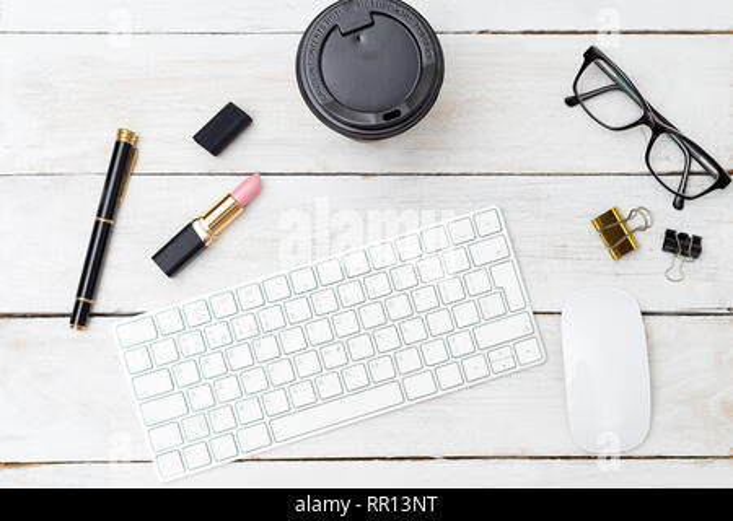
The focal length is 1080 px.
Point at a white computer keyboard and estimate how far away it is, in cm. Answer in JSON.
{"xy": [328, 342], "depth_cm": 74.2}
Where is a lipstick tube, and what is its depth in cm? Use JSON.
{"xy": [206, 228], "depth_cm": 73.7}
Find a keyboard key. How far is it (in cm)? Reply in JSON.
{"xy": [336, 412], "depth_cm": 73.9}
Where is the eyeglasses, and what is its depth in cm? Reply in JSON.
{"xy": [636, 113], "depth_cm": 76.5}
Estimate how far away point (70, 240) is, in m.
0.748
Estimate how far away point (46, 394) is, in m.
0.742
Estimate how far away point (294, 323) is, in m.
0.742
